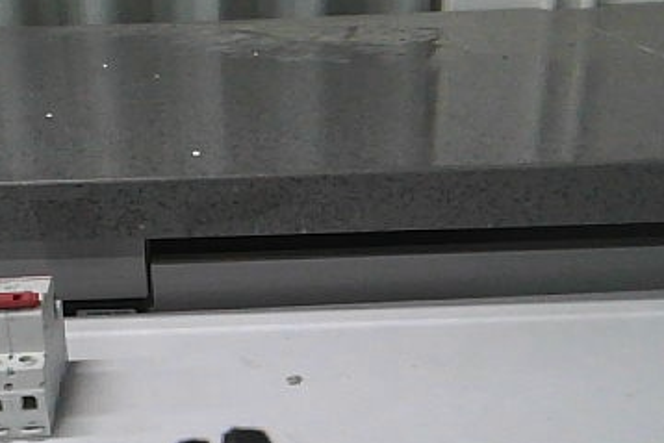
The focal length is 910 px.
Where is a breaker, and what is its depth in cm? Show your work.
Pixel: (21, 366)
Endpoints: (19, 278), (19, 438)
Size in pixels = 438 − 278 = 160 px
Physical size ≈ 8.2 cm
Depth = focal length × physical size / size in pixels = 910 × 8.2 / 160 = 46.6 cm
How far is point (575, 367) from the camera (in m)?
0.518
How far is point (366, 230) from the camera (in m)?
0.562
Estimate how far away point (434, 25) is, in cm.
100.5
